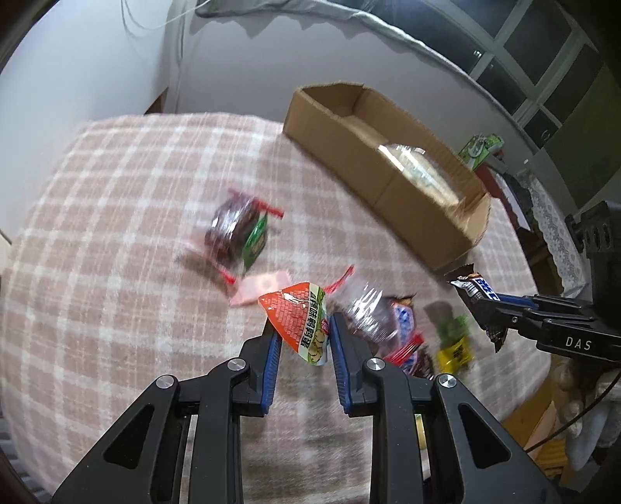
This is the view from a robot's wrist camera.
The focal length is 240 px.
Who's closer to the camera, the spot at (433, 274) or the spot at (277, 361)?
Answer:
the spot at (277, 361)
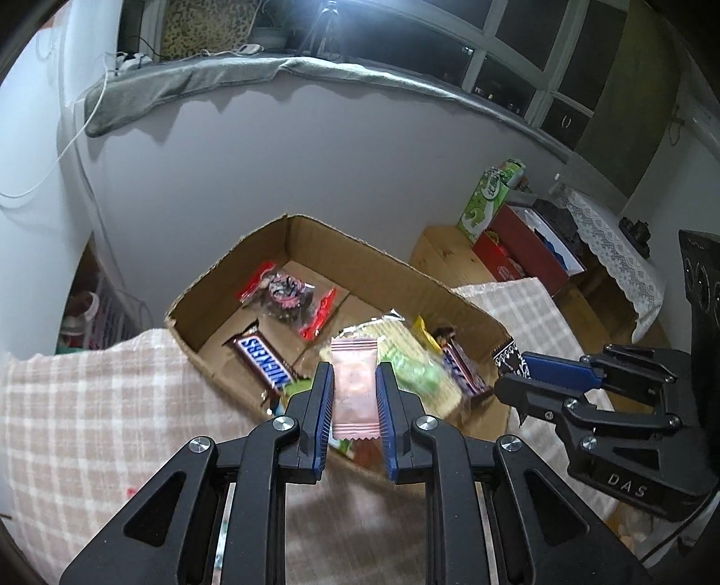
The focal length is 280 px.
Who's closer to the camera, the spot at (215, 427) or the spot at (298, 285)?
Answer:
the spot at (215, 427)
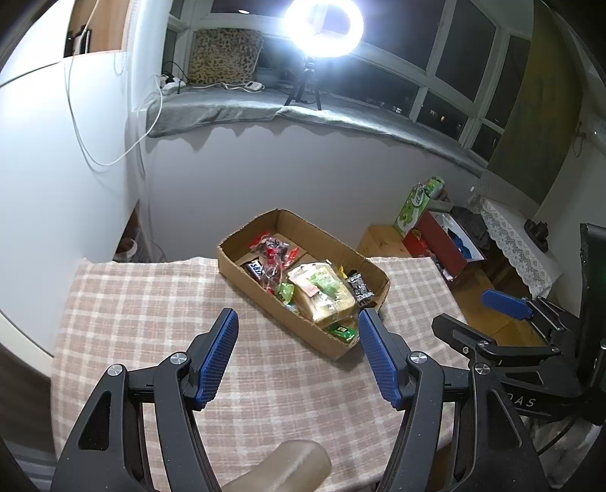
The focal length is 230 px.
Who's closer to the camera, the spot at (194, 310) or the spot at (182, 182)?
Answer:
the spot at (194, 310)
